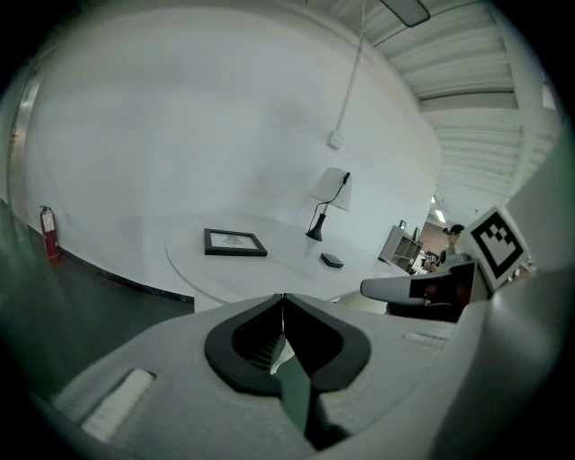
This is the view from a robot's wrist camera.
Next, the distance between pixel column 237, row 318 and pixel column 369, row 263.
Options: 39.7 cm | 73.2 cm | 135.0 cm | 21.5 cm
73.2 cm

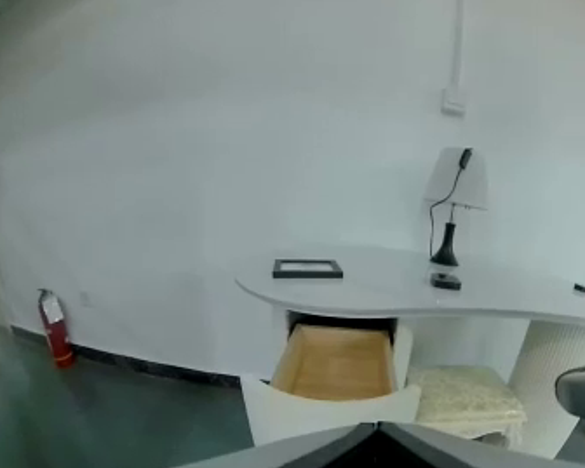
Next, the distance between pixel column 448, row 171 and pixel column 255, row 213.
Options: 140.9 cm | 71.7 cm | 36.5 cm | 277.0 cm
71.7 cm

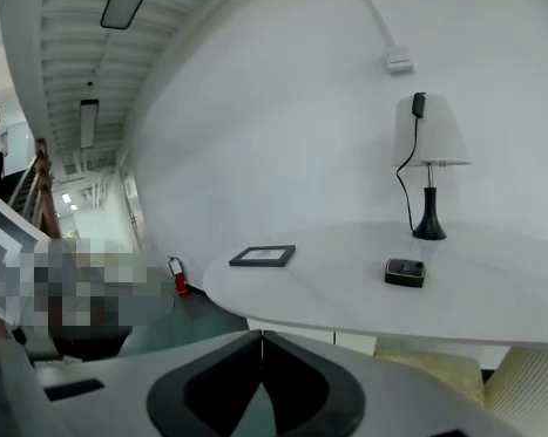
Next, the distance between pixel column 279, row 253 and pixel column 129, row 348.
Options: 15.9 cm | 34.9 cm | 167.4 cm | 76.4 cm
167.4 cm

